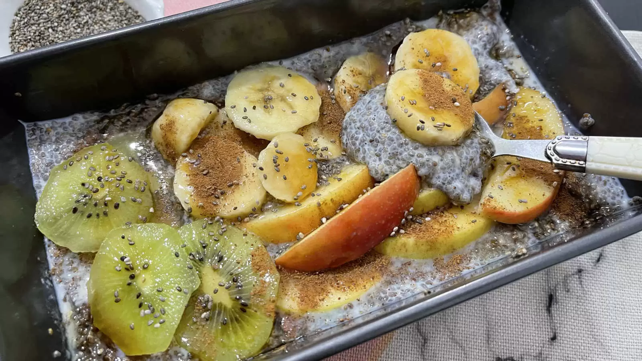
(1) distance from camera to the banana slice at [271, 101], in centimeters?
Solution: 21.5 cm
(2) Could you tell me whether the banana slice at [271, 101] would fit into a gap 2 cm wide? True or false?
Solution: false
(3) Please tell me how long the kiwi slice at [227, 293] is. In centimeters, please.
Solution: 4.4 cm
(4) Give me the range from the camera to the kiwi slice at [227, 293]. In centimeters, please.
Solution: 18.5 cm
